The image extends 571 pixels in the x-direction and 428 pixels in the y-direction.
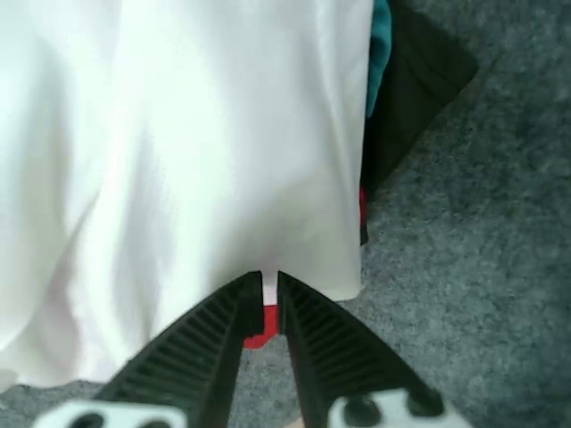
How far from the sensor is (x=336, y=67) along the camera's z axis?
9.8 centimetres

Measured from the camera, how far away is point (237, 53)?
8.4 cm

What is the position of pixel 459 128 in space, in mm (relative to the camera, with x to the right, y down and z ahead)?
(68, -34, 157)

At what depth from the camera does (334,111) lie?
0.333 ft

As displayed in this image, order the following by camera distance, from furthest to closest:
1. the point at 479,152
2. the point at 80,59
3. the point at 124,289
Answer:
1. the point at 479,152
2. the point at 124,289
3. the point at 80,59

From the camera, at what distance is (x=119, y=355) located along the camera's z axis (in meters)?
0.111

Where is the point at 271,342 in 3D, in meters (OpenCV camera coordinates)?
(-0.006, 0.059, 0.187)

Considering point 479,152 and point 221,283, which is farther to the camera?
point 479,152

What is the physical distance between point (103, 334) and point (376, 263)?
0.361 ft

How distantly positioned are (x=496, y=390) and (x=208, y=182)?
0.544ft

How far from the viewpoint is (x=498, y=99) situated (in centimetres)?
15.3

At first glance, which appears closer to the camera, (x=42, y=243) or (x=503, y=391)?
(x=42, y=243)

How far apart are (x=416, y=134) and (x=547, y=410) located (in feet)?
0.464

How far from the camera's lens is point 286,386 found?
0.191 meters

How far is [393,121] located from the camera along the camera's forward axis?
0.147m

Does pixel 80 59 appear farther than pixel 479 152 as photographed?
No

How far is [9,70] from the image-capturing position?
7.6cm

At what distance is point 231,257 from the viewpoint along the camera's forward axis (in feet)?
0.351

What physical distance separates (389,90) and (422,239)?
0.209 ft

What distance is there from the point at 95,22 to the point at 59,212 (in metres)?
0.039

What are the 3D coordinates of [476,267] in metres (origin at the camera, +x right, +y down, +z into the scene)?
(0.081, 0.022, 0.171)

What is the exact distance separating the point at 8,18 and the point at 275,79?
0.051 meters

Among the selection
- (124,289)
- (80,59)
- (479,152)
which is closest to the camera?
(80,59)
